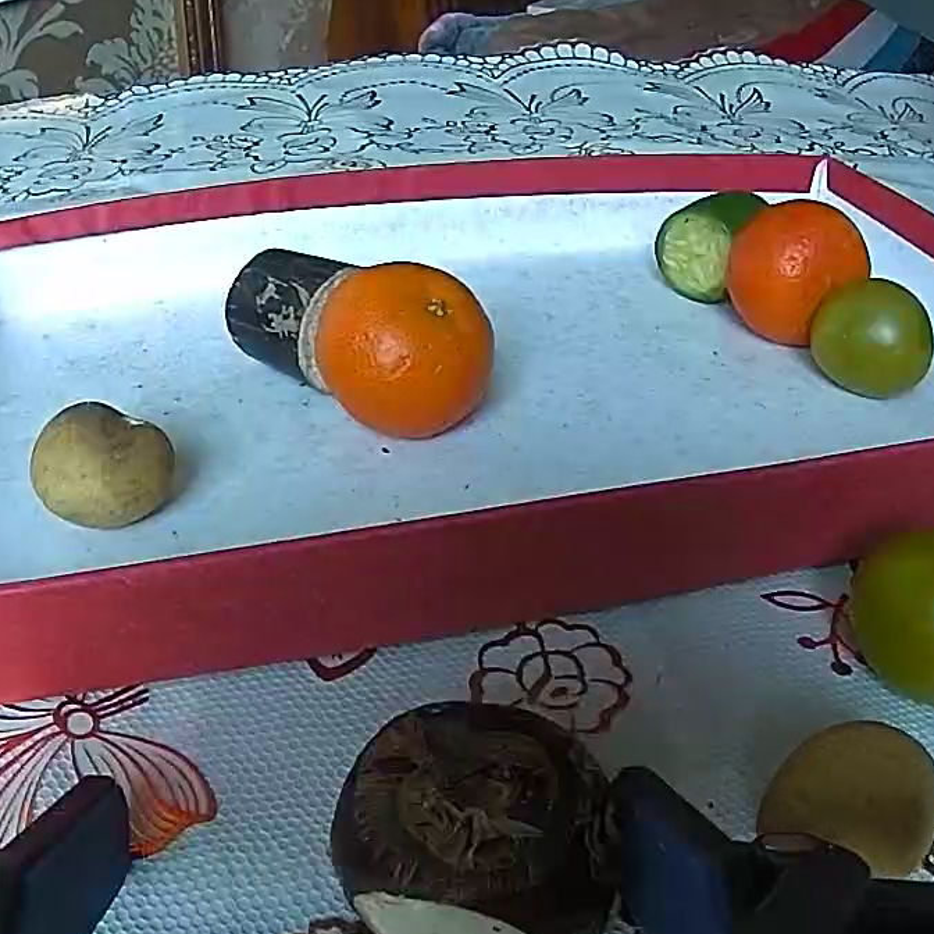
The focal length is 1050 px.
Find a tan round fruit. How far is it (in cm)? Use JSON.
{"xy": [102, 470], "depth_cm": 21.5}
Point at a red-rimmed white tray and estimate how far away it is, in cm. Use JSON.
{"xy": [642, 452], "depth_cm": 24.8}
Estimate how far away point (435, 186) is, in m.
0.33
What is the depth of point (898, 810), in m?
0.14
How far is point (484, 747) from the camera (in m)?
0.14
